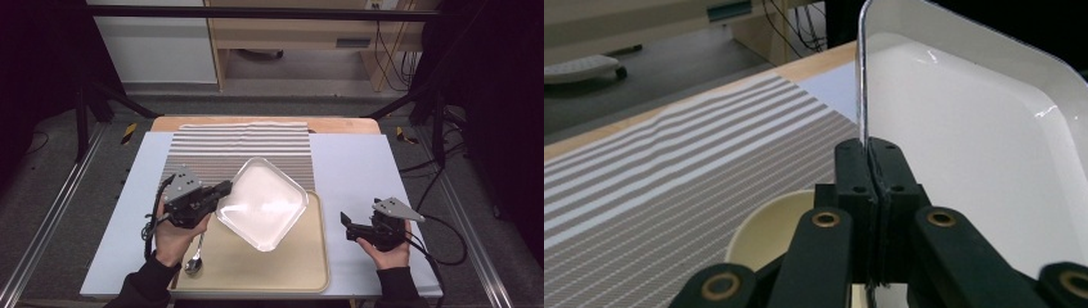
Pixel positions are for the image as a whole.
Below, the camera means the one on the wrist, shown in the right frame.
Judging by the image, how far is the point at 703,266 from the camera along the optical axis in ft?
0.957

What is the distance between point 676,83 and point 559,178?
4.712ft

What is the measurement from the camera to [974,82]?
0.745 feet

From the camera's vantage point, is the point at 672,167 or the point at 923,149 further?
the point at 672,167

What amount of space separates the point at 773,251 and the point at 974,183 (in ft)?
0.536

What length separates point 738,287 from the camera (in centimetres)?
5.8

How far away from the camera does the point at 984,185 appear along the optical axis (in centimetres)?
18.2

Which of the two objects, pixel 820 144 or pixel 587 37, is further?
pixel 587 37

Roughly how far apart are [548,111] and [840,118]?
1.606 meters

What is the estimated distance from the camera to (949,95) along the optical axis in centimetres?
21.3

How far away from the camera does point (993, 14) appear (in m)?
1.025

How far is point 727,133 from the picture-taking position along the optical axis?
16.95 inches

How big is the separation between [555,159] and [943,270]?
1.575 ft

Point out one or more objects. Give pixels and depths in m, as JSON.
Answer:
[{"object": "cream bowl", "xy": [762, 231], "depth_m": 0.259}, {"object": "plate", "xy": [980, 140], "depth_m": 0.200}]

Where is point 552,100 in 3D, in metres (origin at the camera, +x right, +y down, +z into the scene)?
(-1.206, -0.247, 1.566)

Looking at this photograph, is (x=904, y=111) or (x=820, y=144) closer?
(x=904, y=111)

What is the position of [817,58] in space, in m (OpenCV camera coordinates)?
(0.004, -0.181, 0.632)

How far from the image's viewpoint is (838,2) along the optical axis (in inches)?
59.11
